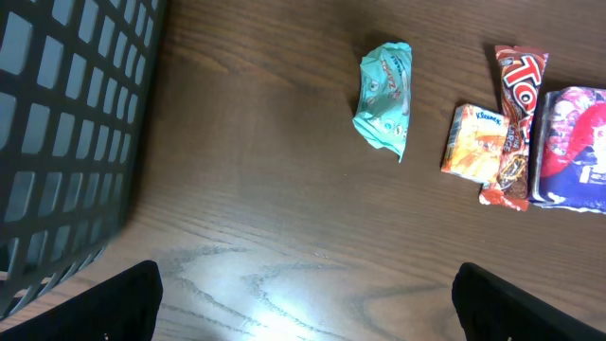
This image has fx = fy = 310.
I need to center on the teal pack. Shift left or right? Answer in JSON.
Answer:
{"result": "right"}
I need to center on the packet @ (523, 61). Shift left or right? Answer in JSON.
Answer:
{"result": "right"}
For this image, determine the depth of the teal pack. Report lengths in cm. Answer in JSON.
Answer:
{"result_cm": 30.1}
What up/down adjustment of the end effector, in its own frame, centers it on the packet @ (523, 61), in cm? Answer in JSON. Count down as positive.
Answer:
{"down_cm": -3.6}
What is the forward (approach-axis) distance from the jaw tips to the packet @ (523, 61), in cm? Answer in JSON.
Answer:
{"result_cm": 25.9}
